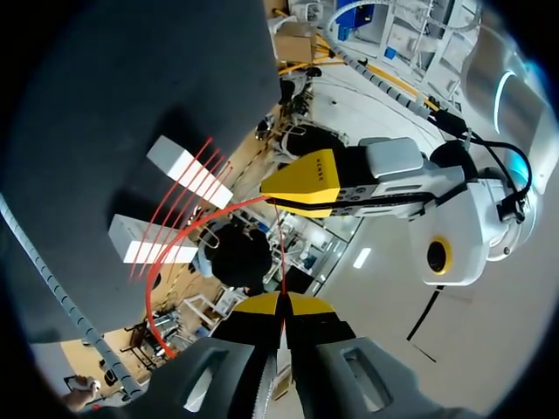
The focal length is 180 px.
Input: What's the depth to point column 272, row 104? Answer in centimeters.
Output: about 62.1 cm
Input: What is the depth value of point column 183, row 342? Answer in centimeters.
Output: about 196.2 cm
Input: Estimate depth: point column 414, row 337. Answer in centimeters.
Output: about 117.2 cm
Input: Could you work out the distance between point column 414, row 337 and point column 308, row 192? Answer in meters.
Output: about 2.089 m
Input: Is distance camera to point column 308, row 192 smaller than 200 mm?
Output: yep
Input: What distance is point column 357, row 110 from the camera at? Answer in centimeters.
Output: about 229.2 cm
